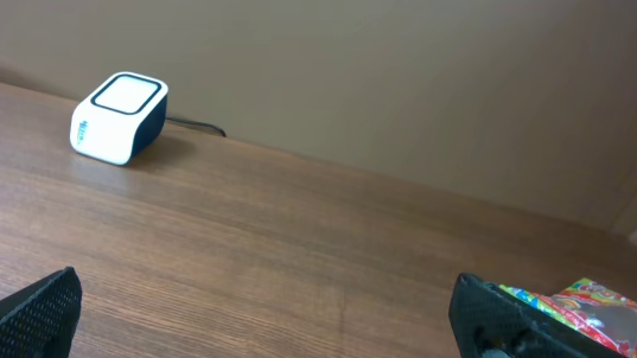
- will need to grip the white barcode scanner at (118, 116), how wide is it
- 4.3 in
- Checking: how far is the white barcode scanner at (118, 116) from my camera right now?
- 19.0 in
